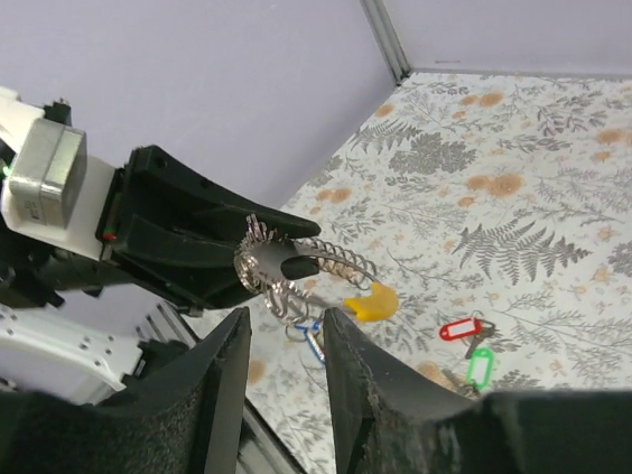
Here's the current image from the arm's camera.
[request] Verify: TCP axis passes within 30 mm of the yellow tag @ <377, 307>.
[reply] no
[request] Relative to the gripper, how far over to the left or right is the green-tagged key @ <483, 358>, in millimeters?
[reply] 214 mm to the right
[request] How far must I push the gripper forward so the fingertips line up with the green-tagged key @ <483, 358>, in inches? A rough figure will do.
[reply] about 6 in
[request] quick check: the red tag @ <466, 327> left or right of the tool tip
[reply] right
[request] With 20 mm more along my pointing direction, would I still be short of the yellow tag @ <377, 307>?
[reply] yes
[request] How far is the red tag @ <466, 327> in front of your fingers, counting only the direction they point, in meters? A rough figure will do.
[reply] about 0.19 m
